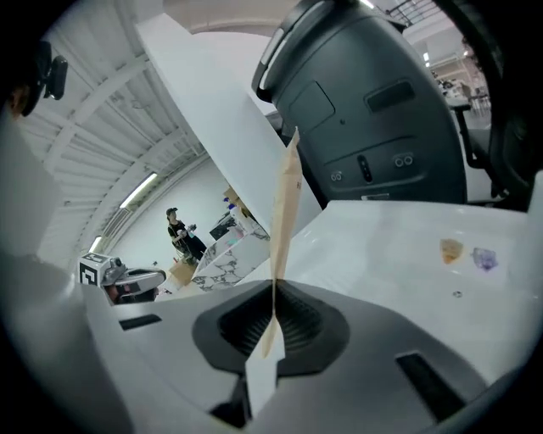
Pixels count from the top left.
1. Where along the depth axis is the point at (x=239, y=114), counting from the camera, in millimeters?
395 mm
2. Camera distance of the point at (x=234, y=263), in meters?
0.606 m
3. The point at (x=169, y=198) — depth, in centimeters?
317.8 cm
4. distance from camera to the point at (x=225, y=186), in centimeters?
360.6 cm
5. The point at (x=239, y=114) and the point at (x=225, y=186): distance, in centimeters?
350.4 cm
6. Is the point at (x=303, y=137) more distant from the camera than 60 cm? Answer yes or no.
no
